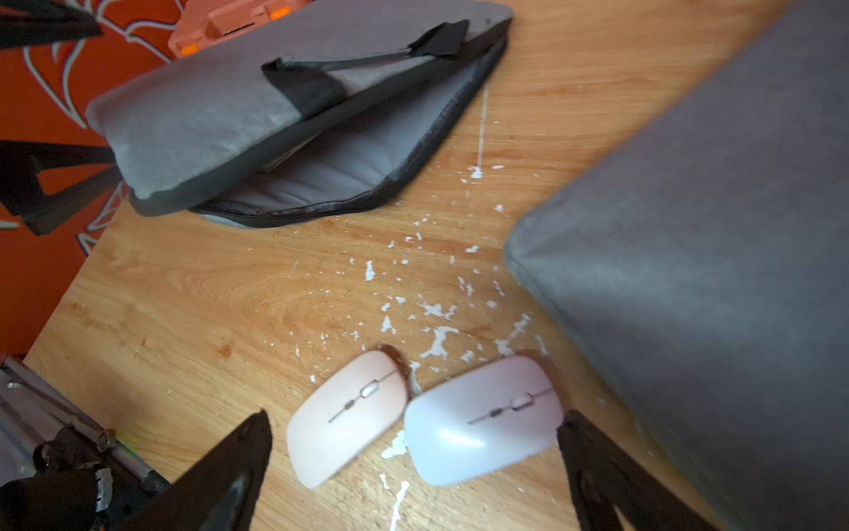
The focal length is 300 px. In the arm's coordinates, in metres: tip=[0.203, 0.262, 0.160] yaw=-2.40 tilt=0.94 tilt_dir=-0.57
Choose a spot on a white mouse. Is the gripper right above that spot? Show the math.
White mouse: at (484, 421)
Going straight down, the gripper lands at: (481, 421)
Error right in the image: about 0.002 m
Error up in the image: about 0.001 m
Image right, in the arm's axes = (cos(yaw), sin(yaw)) = (cos(-2.40), sin(-2.40)) = (-0.737, -0.675)
Image up, in the arm's axes = (-sin(yaw), cos(yaw)) = (0.675, -0.737)
Move = error right * image right + error up * image up = 0.002 * (-0.737, -0.675) + 0.001 * (0.675, -0.737) = (-0.001, -0.002) m
Target = tip + move = (0.203, 0.262) + (-0.001, -0.002) = (0.202, 0.260) m
Distance to move = sqrt((-0.001)^2 + (-0.002)^2) = 0.002 m
Lined up (within 0.02 m)? 0.002 < 0.02, so yes
